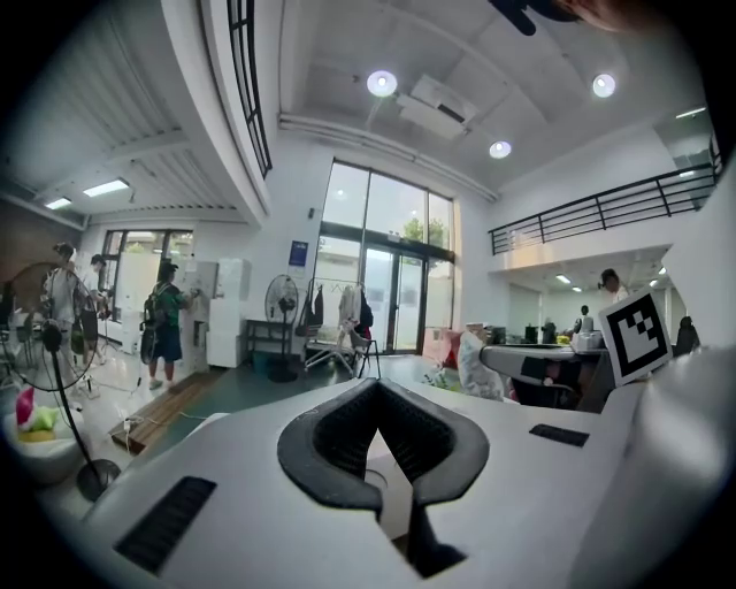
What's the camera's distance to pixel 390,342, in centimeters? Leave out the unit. 377.0
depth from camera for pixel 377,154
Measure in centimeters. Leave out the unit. 342.7
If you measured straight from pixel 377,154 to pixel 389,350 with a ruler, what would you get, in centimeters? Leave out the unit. 451.4
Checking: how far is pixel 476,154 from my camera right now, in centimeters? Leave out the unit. 373.5
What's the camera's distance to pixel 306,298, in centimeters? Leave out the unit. 292.0
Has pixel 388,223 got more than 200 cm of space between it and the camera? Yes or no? yes
